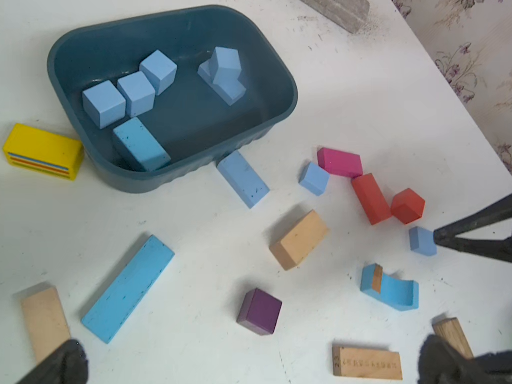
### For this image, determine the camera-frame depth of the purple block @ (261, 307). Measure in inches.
roughly 12.3 inches

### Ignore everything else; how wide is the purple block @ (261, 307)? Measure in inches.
roughly 1.4 inches

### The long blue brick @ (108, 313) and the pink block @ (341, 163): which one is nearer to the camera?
the long blue brick

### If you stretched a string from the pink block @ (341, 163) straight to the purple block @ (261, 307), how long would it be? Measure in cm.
roughly 21.4 centimetres

